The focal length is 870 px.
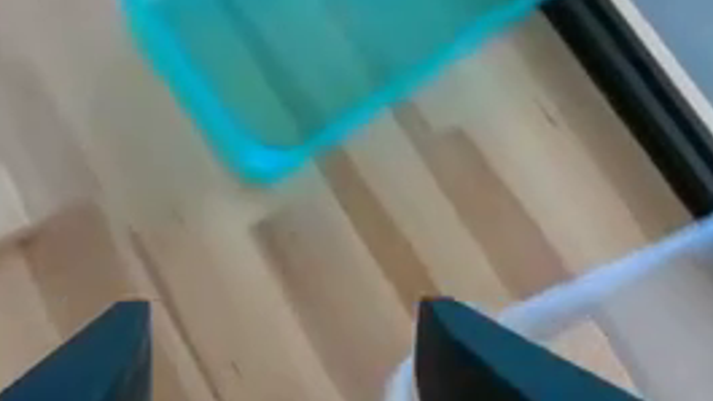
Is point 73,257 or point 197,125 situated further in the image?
point 197,125

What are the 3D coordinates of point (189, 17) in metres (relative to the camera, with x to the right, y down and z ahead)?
(-0.080, -0.087, 0.408)

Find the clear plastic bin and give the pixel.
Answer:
(695,370)

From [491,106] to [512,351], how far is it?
343mm

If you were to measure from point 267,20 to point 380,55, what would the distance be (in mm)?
56

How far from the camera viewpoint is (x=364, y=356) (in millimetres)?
379

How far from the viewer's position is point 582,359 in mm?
397

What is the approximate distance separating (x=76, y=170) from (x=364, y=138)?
0.132 meters

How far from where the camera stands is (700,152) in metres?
0.421

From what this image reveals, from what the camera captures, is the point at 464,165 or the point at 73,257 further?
the point at 464,165

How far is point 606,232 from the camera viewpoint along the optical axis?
0.419 metres

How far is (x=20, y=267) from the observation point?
0.356 m

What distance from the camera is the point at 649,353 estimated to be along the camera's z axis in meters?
0.404

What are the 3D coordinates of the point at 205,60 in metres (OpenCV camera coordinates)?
(-0.071, -0.066, 0.403)

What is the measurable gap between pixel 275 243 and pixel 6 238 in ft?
0.382

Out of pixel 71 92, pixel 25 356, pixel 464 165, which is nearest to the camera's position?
pixel 25 356

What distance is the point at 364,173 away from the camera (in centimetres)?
40.4

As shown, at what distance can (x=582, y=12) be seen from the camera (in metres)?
0.436
